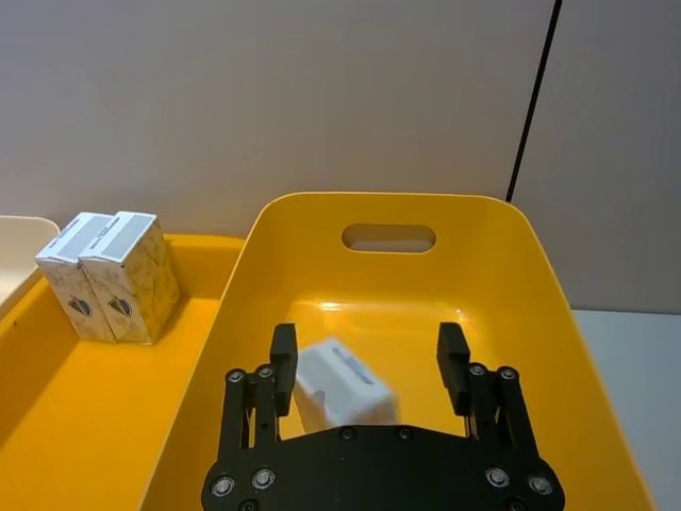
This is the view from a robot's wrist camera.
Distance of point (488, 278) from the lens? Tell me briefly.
Point (488, 278) sits 355 mm from the camera.
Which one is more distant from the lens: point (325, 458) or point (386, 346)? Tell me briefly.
Between point (325, 458) and point (386, 346), the more distant from the lens is point (386, 346).
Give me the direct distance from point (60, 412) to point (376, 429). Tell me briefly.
The direct distance between point (60, 412) and point (376, 429) works out to 314 mm.
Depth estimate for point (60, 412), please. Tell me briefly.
Point (60, 412) appears at a camera distance of 323 mm.
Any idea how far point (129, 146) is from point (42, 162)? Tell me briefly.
distance from point (129, 146) to point (42, 162) is roughly 87 mm
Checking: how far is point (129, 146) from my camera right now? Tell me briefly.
Seen from the camera, point (129, 146) lies at a depth of 335 mm.
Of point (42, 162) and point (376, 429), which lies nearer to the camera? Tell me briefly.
Between point (42, 162) and point (376, 429), the one that comes first in depth is point (376, 429).
